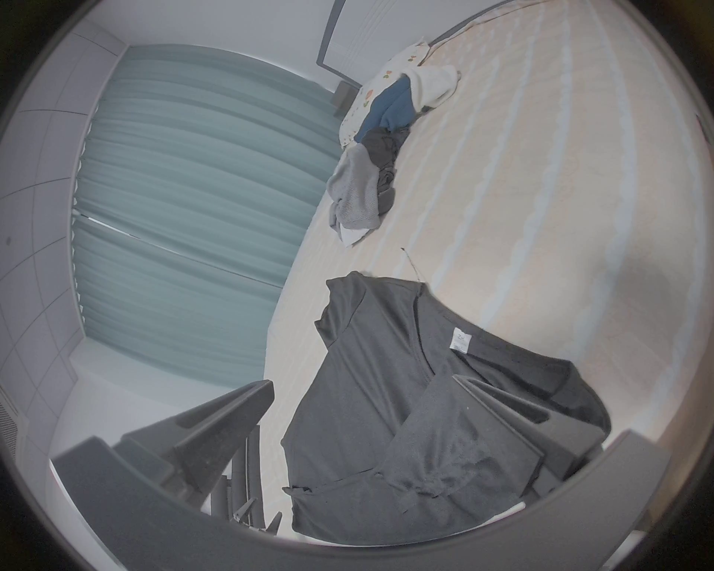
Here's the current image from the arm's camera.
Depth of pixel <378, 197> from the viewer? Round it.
0.35 metres.
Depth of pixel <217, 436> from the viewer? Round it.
0.05 metres.
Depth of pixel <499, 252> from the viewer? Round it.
0.16 metres.
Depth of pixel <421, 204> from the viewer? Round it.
0.28 metres.
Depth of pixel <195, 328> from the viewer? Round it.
1.57 metres.
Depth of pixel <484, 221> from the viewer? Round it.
0.18 metres.
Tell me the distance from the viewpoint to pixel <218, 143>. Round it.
1.01 metres.
